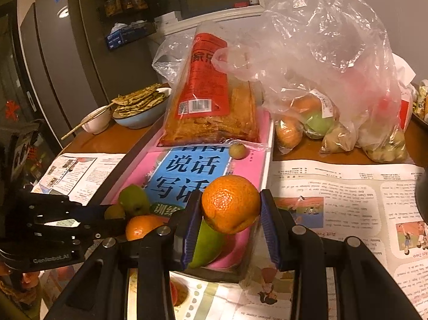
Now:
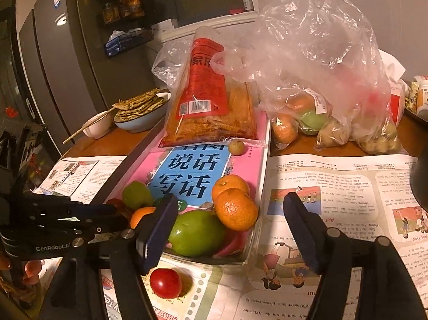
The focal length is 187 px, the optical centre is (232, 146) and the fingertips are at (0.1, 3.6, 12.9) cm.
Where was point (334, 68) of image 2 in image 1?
[345, 72]
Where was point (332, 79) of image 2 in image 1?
[341, 82]
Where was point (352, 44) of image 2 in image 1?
[365, 47]
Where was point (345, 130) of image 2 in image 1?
[351, 136]
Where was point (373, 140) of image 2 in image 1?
[381, 148]
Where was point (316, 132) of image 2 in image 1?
[321, 136]
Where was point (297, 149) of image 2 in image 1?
[301, 154]
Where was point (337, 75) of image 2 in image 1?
[347, 79]
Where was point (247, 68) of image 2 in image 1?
[251, 66]
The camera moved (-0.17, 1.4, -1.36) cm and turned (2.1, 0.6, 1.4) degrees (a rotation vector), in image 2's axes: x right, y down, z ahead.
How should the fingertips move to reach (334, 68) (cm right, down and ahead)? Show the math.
In image 1: (345, 72)
Lens distortion: large, but it mostly cancels out here
Corrected for the turn = (345, 72) rotated by (-2.1, -0.6, -1.4) degrees = (339, 78)
Parallax in y = 78 - 68 = 10 px
Pixels from centre = 78 - 146 = -68 px
Depth = (focal length · move down - pixels from centre · move ahead) / parallax = (187 · 1.4 - (-68) · (-1.36)) / 10 = (261.8 - 92.48) / 10 = 169.32 / 10 = 16.9 cm
Right of the camera ≈ 11.1 cm
Down from the camera ≈ -8.5 cm
Offset = (right, down, depth) - fingertips = (11.1, -8.5, 16.9) - (0.1, 3.6, 12.9) = (11.0, -12.1, 4.0) cm
Between the fingers? no
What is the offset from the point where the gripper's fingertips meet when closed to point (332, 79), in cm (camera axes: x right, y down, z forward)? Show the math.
In image 1: (341, 82)
Lens distortion: too large to triangulate
Estimated depth ≈ 19.6 cm
Right of the camera ≈ 12.4 cm
Down from the camera ≈ -8.3 cm
Offset = (right, down, depth) - fingertips = (12.4, -8.3, 19.6) - (0.1, 3.6, 12.9) = (12.3, -11.9, 6.7) cm
Between the fingers? no
